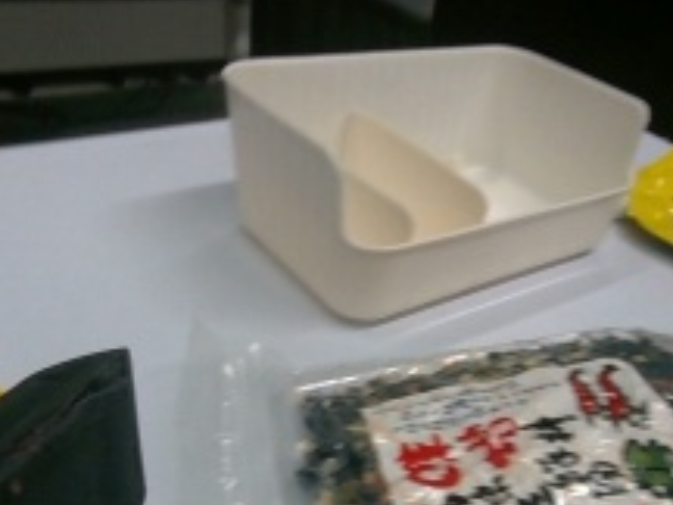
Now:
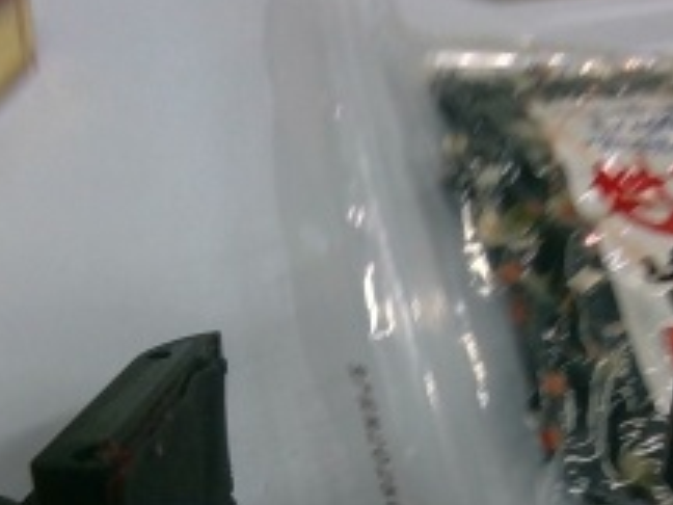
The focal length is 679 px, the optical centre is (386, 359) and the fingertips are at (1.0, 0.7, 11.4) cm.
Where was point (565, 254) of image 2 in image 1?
out of view
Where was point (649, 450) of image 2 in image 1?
out of view
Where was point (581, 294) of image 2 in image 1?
out of view
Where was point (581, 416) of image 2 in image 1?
out of view
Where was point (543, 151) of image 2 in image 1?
[365, 441]
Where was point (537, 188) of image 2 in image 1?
[357, 469]
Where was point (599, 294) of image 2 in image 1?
out of view
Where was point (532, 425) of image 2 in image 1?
out of view
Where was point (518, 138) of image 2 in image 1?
[350, 435]
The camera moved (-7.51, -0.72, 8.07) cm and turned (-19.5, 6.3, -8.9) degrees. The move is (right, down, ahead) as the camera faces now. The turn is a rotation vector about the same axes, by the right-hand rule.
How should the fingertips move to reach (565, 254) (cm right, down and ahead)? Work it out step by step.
Match in image 1: out of view, so can't triangulate
Depth by eye ≈ 15.7 cm
Right of the camera = (x - centre x) * depth / focal length = (565 - 386) * 15.7 / 679 = 4.1 cm
Down from the camera = (y - centre y) * depth / focal length = (254 - 359) * 15.7 / 679 = -2.4 cm
From the fingertips = (right, down, depth) - fingertips = (4.1, -2.4, 15.7) - (1.0, 0.7, 11.4) = (3.1, -3.1, 4.3) cm
Between the fingers? no
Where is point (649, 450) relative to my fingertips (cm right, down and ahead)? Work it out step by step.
Match in image 1: out of view, so can't triangulate
Depth by eye ≈ 13.9 cm
Right of the camera = (x - centre x) * depth / focal length = (649 - 386) * 13.9 / 679 = 5.4 cm
Down from the camera = (y - centre y) * depth / focal length = (450 - 359) * 13.9 / 679 = 1.9 cm
From the fingertips = (right, down, depth) - fingertips = (5.4, 1.9, 13.9) - (1.0, 0.7, 11.4) = (4.4, 1.2, 2.5) cm
Between the fingers? no
